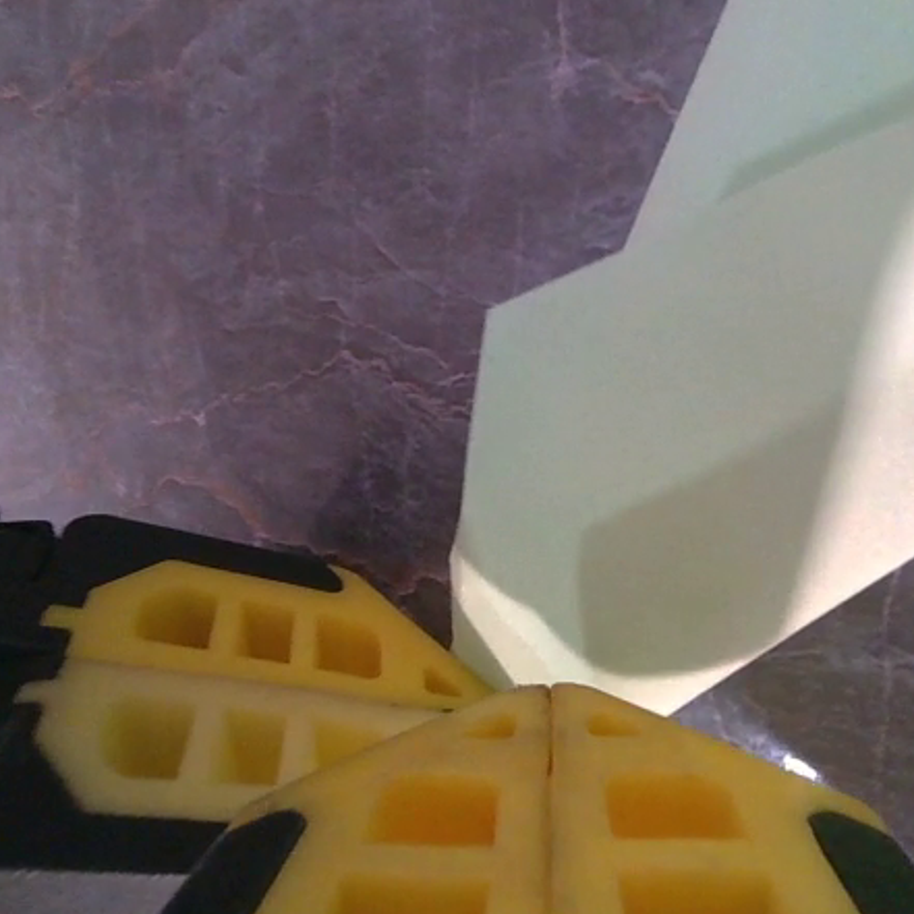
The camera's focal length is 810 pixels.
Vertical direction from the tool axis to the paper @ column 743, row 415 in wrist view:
up
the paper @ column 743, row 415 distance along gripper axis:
2.3cm
